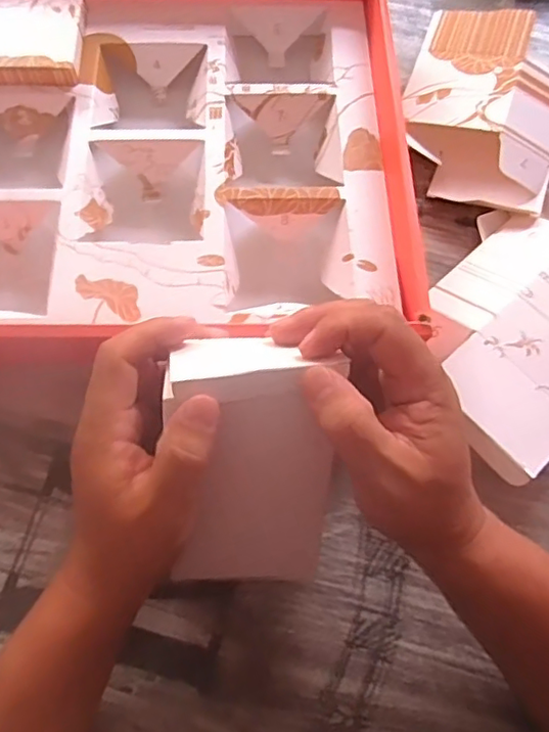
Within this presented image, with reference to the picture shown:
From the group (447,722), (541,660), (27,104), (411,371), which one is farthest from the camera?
(27,104)

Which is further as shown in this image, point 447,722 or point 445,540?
point 447,722

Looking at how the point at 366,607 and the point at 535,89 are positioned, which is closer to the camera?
the point at 366,607

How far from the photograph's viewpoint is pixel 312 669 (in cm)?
37.6

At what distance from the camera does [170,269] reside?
0.402m

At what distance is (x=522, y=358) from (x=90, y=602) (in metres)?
0.294

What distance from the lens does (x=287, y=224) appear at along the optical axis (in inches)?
17.23

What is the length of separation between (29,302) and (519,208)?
1.236 ft

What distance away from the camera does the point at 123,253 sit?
40.6 centimetres

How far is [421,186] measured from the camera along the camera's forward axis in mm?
485

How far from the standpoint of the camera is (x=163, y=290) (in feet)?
1.304

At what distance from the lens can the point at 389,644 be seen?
382mm

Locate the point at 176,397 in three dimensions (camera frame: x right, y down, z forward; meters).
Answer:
(-0.045, 0.013, 0.280)

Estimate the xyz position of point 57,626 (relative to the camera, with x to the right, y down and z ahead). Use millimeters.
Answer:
(-103, 122, 297)

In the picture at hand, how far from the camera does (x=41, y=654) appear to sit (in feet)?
0.966

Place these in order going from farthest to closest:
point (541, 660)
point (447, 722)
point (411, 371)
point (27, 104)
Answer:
point (27, 104)
point (447, 722)
point (541, 660)
point (411, 371)

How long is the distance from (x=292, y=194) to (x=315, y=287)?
7.0 cm

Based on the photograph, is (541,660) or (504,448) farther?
(504,448)

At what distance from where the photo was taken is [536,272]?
422mm

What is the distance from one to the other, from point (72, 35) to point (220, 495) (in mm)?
370

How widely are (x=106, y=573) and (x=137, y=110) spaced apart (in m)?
0.370

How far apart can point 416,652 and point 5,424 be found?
0.295 metres

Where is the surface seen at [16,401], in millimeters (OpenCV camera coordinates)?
(-171, 22, 402)
